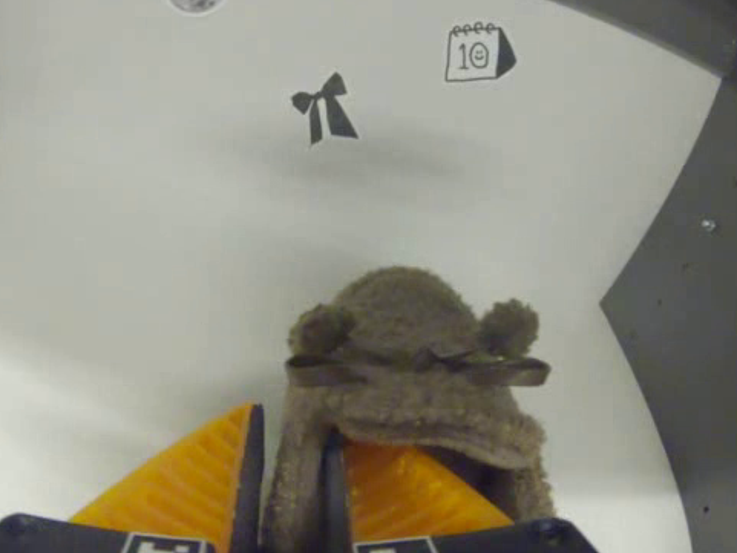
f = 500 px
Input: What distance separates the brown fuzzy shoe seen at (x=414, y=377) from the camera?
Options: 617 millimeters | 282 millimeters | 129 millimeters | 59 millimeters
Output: 129 millimeters
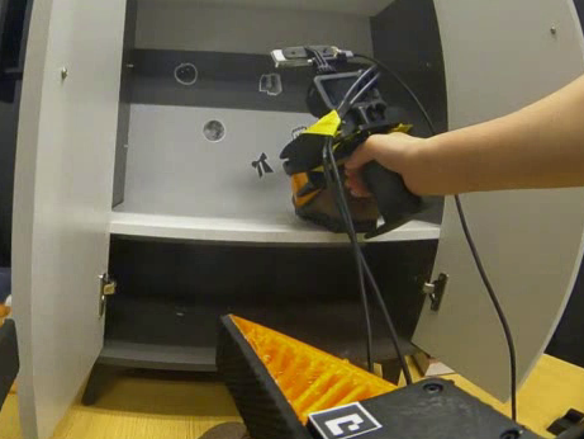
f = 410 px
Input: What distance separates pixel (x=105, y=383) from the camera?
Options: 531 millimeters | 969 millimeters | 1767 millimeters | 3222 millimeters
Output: 531 millimeters
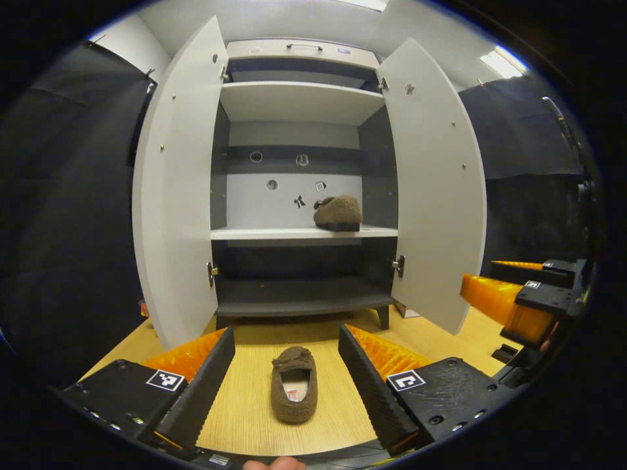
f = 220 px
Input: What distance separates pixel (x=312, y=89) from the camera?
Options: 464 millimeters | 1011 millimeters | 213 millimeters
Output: 464 millimeters
